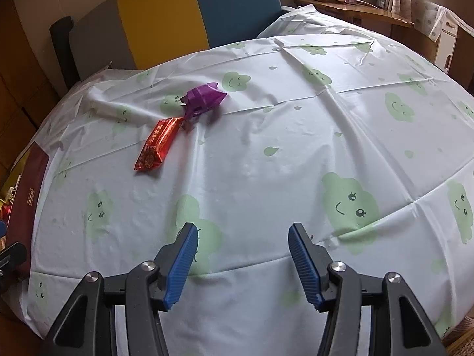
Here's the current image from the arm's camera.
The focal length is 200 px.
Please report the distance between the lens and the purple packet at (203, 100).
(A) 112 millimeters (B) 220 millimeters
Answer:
(B)
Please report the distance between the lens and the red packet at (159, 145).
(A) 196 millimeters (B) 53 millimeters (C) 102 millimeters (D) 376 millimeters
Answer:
(A)
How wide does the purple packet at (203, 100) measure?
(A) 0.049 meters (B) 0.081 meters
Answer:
(A)
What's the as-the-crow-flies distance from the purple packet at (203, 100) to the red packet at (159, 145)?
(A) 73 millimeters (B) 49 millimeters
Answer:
(A)
